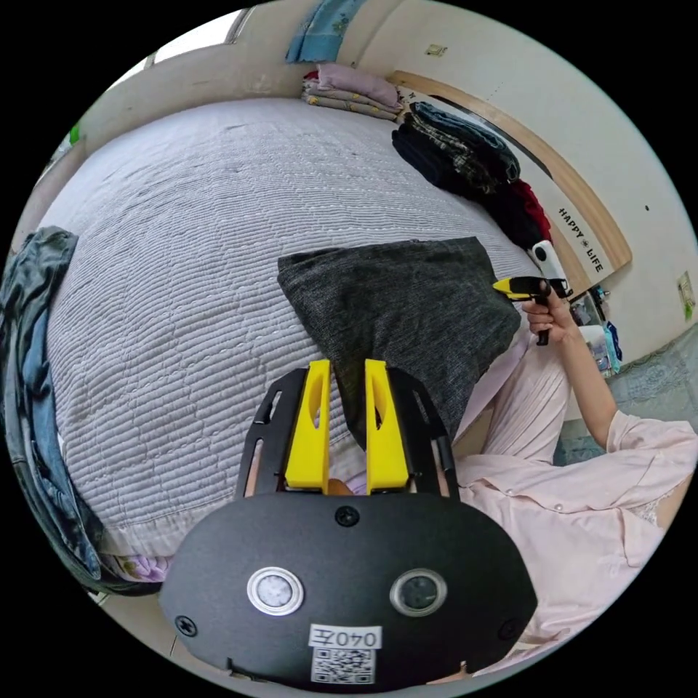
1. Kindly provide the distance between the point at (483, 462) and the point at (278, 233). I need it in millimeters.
656 mm
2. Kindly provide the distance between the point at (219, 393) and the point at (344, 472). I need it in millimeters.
166 mm
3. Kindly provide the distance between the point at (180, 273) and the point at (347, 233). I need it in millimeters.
279 mm
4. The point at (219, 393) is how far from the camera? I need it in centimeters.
19.1 cm
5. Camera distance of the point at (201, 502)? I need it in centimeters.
15.0 cm
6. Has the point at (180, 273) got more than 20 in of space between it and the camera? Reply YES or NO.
NO
